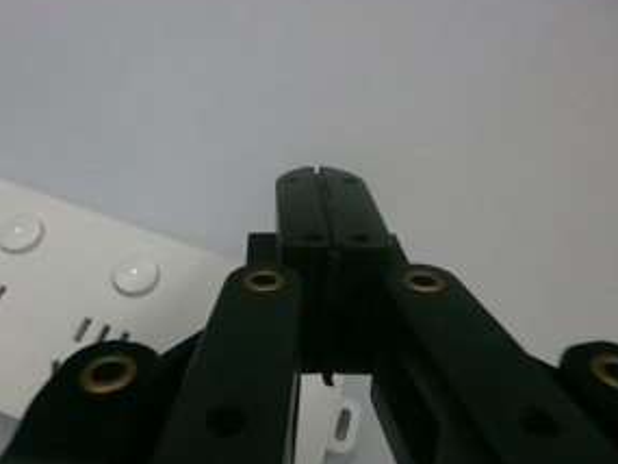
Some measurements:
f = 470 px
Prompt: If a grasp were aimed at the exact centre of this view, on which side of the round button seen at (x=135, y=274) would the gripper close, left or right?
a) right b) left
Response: a

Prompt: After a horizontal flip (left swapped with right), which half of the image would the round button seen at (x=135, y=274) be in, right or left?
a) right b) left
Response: a

